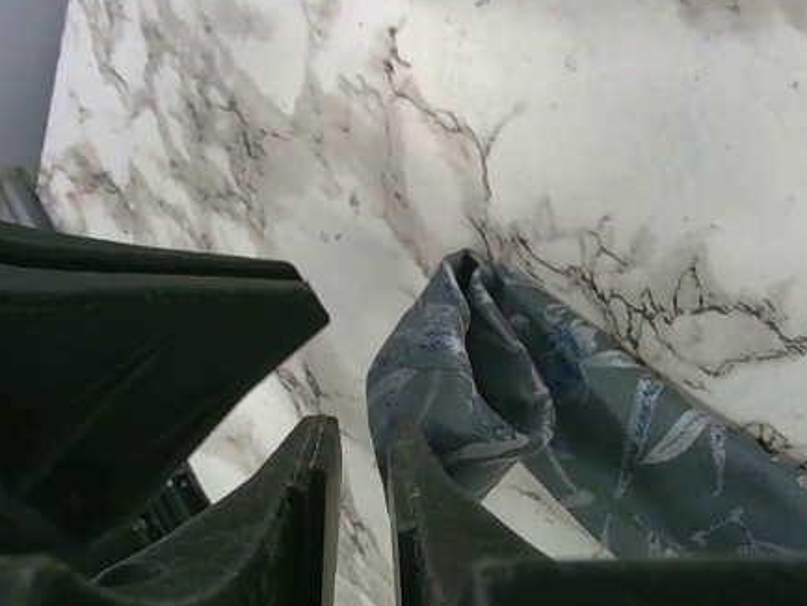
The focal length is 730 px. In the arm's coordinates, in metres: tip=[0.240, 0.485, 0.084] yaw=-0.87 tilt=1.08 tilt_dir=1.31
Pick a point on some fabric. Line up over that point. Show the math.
Fabric: pixel (504, 380)
Going straight down, the gripper lands at: (549, 399)
Gap right in the image: about 0.009 m (measured in the arm's xy plane; from this camera angle, the point appears left of the landing spot)
Gap up in the image: about 0.009 m
Image right, in the arm's axes = (cos(yaw), sin(yaw)) = (cos(-0.87), sin(-0.87)) = (0.645, -0.764)
Image up, in the arm's axes = (-sin(yaw), cos(yaw)) = (0.764, 0.645)
Move = gap right * image right + gap up * image up = 0.009 * (0.645, -0.764) + 0.009 * (0.764, 0.645) = (0.013, -0.001) m
Target = tip + move = (0.240, 0.485) + (0.013, -0.001) = (0.253, 0.484) m
Length of the move = sqrt(0.013^2 + (-0.001)^2) = 0.013 m
Lined up to begin with (within 0.02 m)? 0.013 < 0.02, so yes
